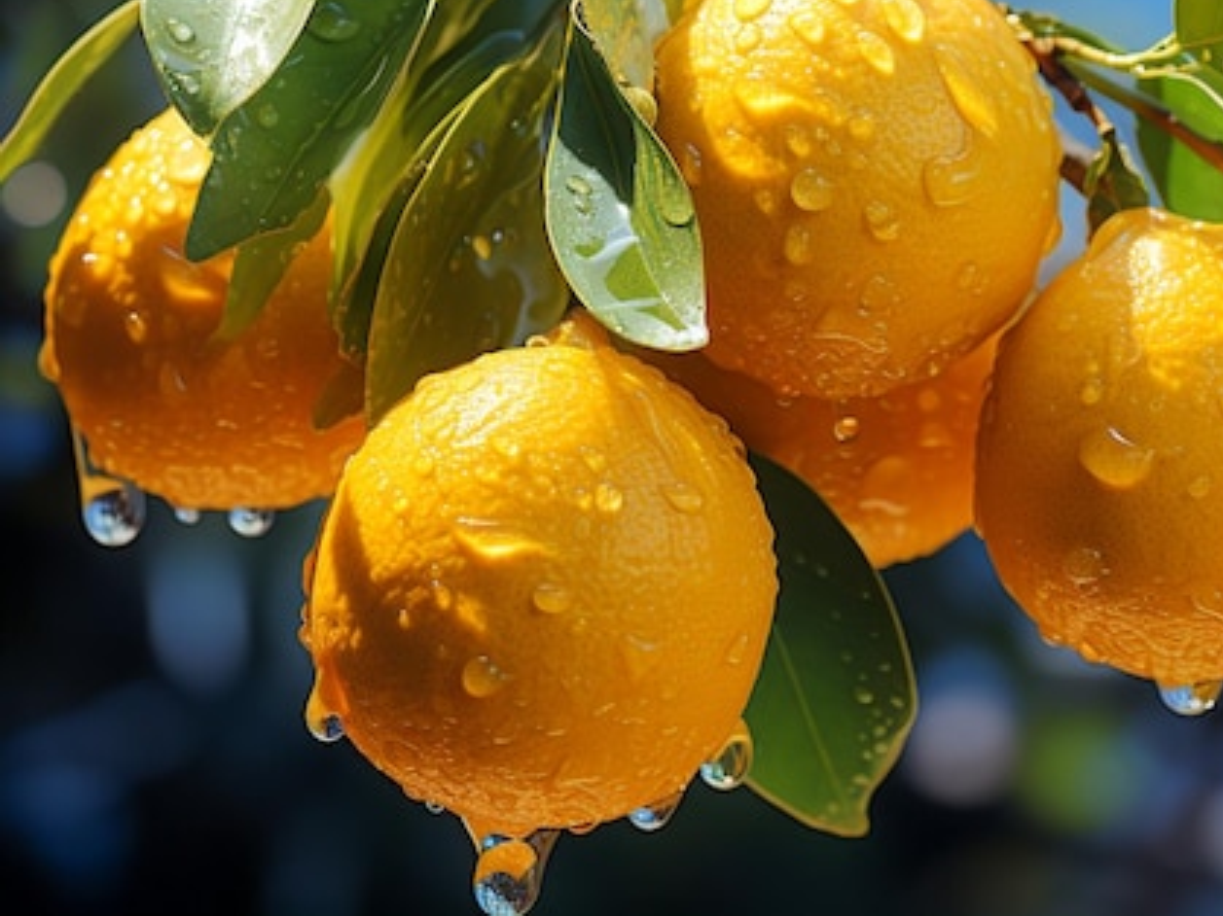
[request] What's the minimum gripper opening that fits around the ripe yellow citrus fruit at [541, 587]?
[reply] 6.5 centimetres
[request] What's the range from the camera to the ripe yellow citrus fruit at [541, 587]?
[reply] 40.2 centimetres
